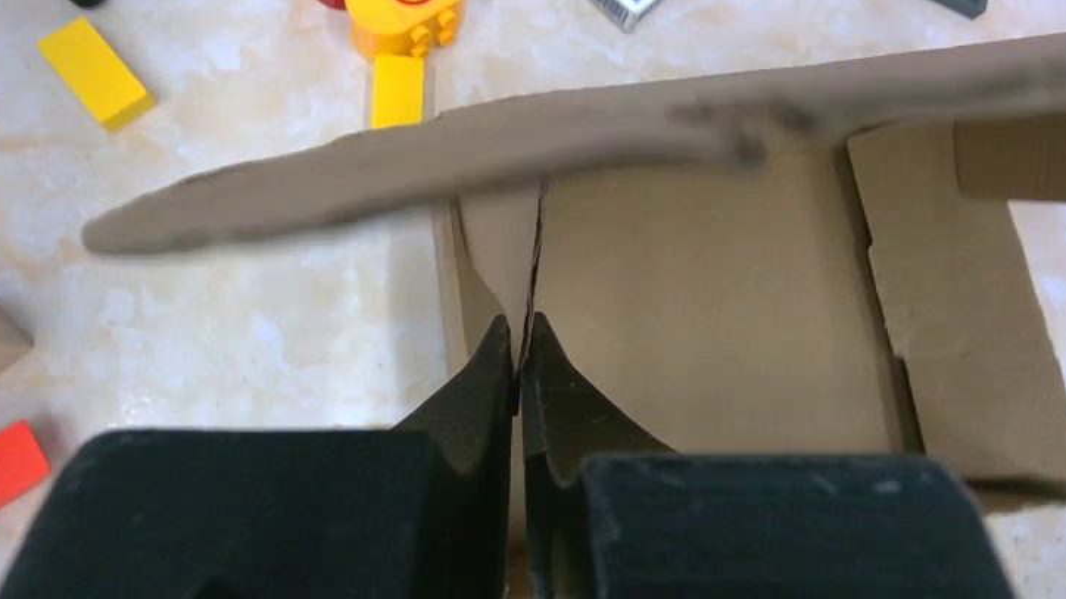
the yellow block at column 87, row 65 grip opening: 2.4 cm
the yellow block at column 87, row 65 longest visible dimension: 5.3 cm
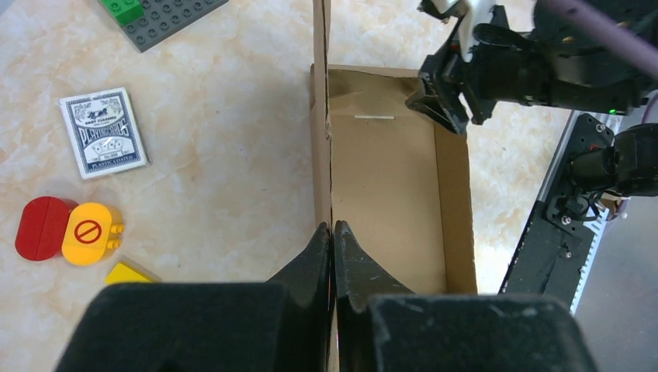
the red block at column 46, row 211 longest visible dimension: 6.2 cm
